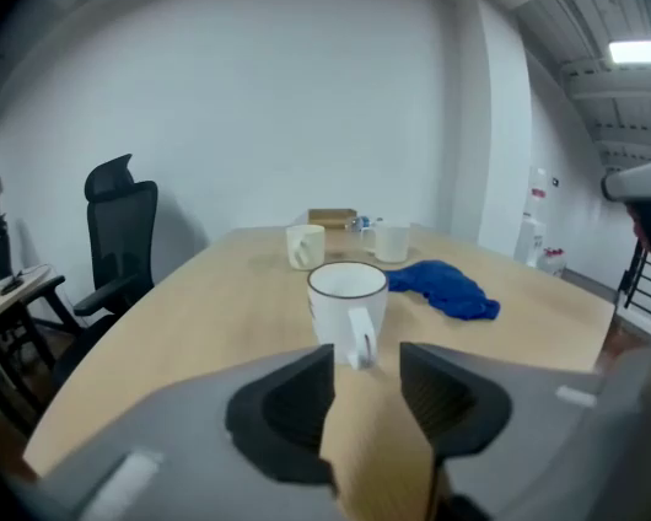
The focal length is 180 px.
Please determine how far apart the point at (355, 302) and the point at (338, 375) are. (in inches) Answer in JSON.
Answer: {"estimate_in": 3.3}
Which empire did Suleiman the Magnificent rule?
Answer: Suleiman the Magnificent ruled the Ottoman Empire.
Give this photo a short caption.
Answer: Gripper facing mugs on a wooden table
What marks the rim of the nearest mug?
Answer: A thin dark line runs around the rim of the white mug.
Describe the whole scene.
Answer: A gripper with dark fingers points across a light wooden table holding white mugs, a crumpled blue cloth and a small brown box. A black office chair stands to the left against a plain white wall. On the right, the room opens towards an area with a bright ceiling light.
